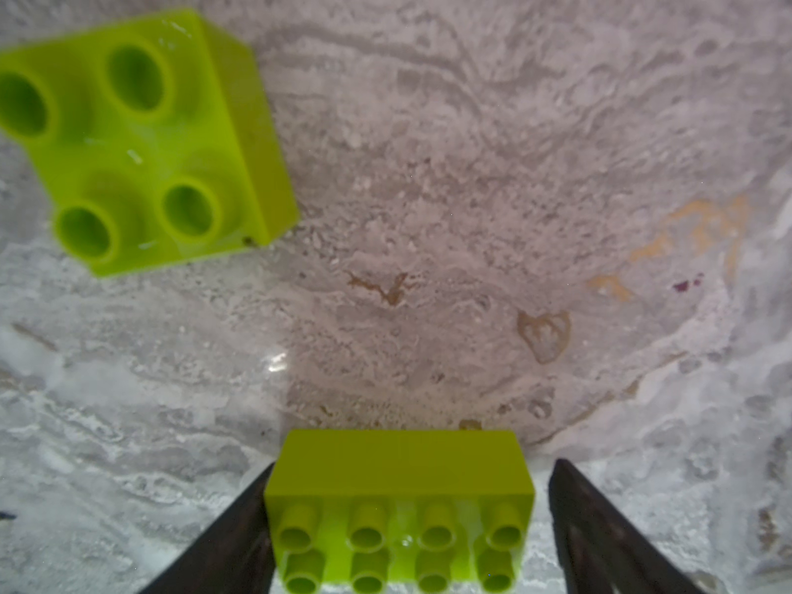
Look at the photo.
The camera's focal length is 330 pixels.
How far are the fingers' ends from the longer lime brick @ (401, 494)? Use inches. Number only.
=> 0.7
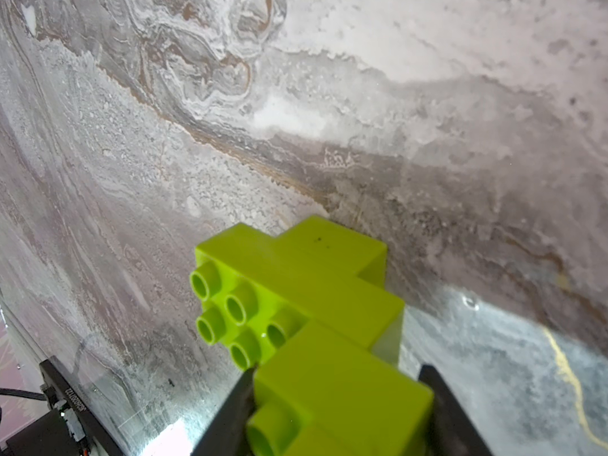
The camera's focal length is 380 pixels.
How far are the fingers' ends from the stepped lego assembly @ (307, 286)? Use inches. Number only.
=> 1.0
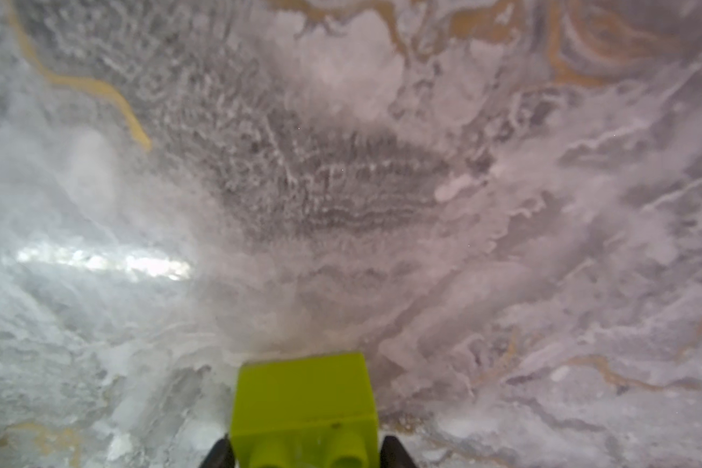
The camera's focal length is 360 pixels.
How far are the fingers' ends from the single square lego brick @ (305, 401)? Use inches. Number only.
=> 0.9
